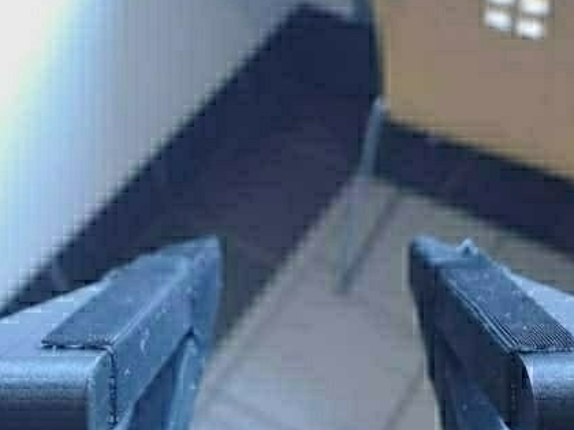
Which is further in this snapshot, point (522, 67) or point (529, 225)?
point (529, 225)

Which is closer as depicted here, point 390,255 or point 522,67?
point 522,67

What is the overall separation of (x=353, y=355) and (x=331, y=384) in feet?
0.21

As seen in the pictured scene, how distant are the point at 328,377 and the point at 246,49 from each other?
61.8 cm

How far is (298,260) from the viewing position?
163.4 centimetres

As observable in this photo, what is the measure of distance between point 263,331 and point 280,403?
0.14 meters

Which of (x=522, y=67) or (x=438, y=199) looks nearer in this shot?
(x=522, y=67)

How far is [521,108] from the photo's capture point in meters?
1.17

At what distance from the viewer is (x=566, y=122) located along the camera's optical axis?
3.770 feet

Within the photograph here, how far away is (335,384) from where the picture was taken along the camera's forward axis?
148.2 centimetres

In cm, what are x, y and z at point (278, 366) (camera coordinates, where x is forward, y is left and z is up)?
(150.9, 1.5, -25.3)

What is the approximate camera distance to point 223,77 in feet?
5.40

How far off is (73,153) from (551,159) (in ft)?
2.27

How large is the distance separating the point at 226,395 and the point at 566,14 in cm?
81.9

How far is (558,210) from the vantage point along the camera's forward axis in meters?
1.66

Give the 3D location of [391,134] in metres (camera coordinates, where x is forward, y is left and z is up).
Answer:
(1.805, -0.208, 0.161)

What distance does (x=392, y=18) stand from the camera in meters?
1.14

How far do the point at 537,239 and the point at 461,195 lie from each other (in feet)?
0.55

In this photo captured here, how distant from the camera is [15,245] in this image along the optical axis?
1349 mm

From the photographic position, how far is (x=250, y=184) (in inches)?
68.83

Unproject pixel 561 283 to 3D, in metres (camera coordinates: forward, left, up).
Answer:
(1.558, -0.476, -0.119)
